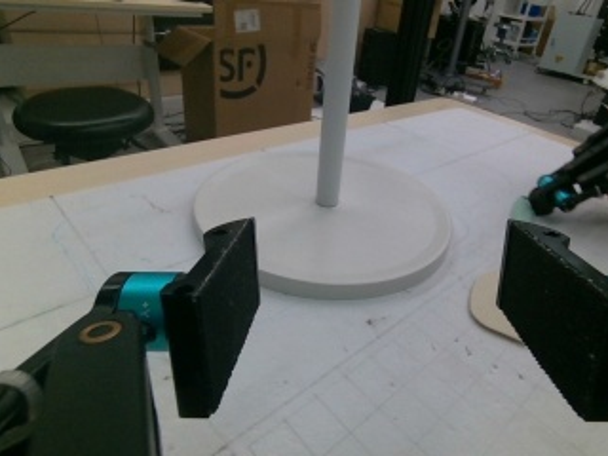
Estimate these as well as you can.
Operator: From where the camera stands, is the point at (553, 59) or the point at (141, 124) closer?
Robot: The point at (141, 124)
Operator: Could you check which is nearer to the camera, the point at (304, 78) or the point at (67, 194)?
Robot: The point at (67, 194)
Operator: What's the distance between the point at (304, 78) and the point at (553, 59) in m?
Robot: 4.179 meters
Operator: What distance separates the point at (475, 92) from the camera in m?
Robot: 3.384 meters
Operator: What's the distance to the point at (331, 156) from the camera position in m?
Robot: 0.312 meters
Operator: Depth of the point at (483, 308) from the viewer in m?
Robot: 0.262 meters
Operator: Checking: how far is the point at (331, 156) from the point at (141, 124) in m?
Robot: 0.905 meters
